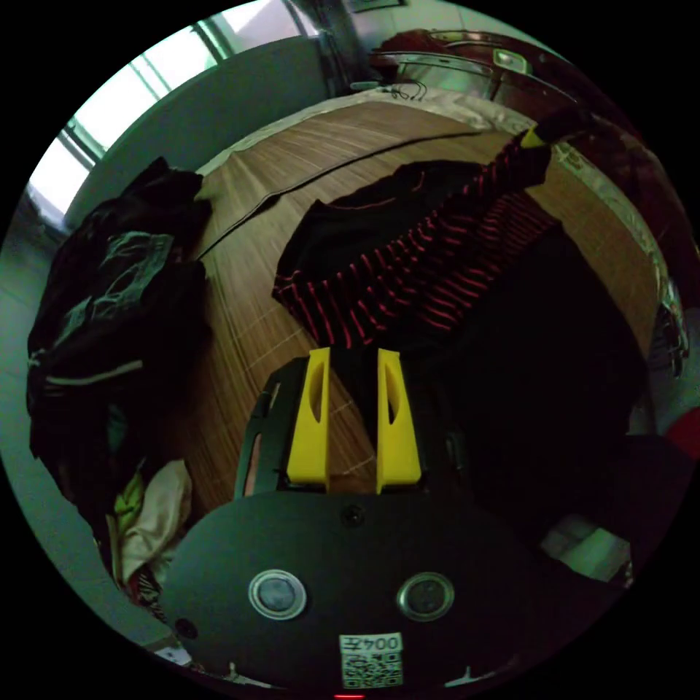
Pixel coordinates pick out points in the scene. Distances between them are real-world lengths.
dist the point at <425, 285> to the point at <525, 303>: 17 cm
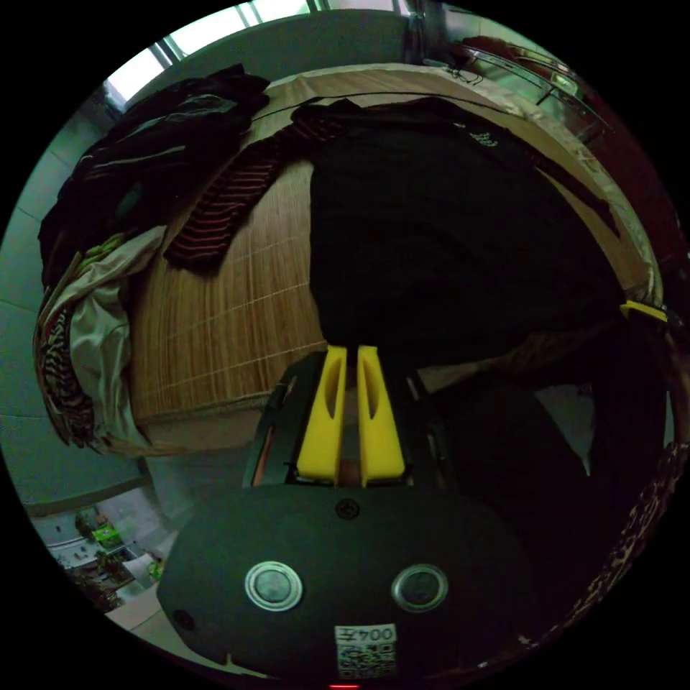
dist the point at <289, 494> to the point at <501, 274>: 31 cm
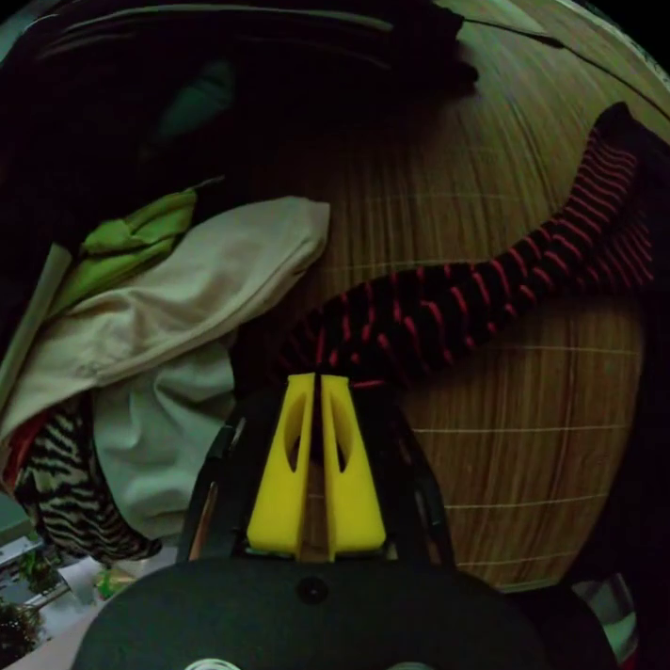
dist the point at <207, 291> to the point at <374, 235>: 17 cm
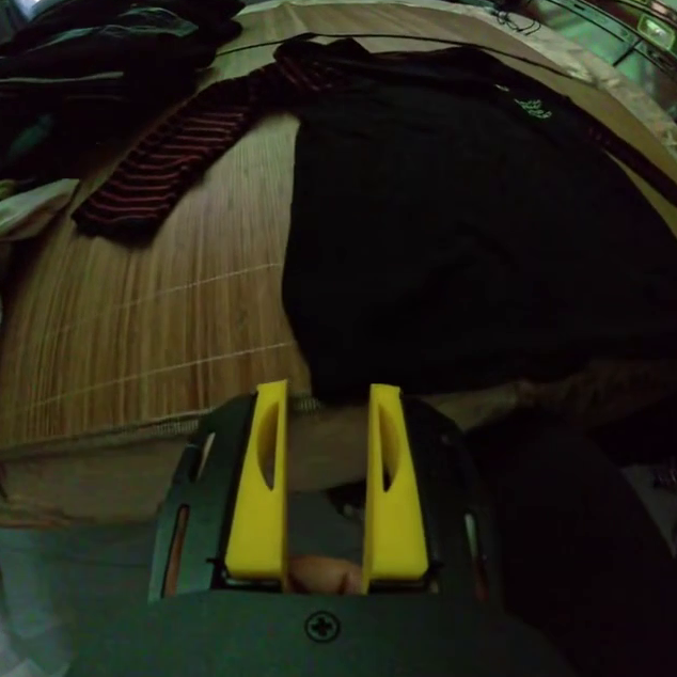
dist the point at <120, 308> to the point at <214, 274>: 10 cm
